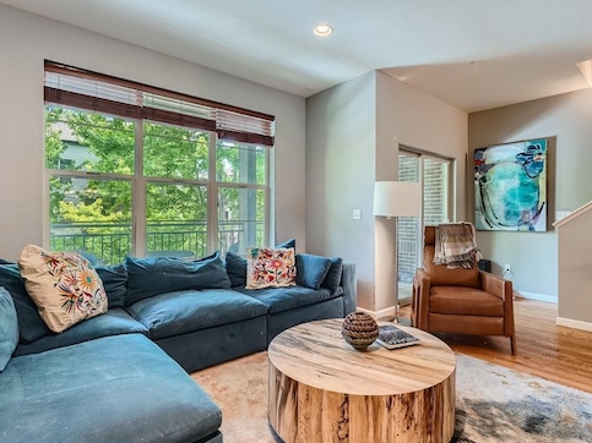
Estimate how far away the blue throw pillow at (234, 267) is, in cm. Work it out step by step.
Edge pixels: (233, 252), (233, 287)
Real size ~ 34.7 cm
Apparent size = 287 - 252 = 35 px
Focal length ~ 350 px
Depth = focal length * real size / apparent size = 350 * 34.7 / 35 = 347.0 cm
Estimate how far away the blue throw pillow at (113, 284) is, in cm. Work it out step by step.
Edge pixels: (109, 266), (123, 307)
Real size ~ 32.6 cm
Apparent size = sqrt((123 - 109)**2 + (307 - 266)**2) = 43 px
Depth = focal length * real size / apparent size = 350 * 32.6 / 43 = 265.3 cm
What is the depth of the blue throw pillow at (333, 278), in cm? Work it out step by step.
Edge pixels: (340, 257), (329, 290)
Real size ~ 33.5 cm
Apparent size = sqrt((340 - 329)**2 + (290 - 257)**2) = 35 px
Depth = focal length * real size / apparent size = 350 * 33.5 / 35 = 335.0 cm
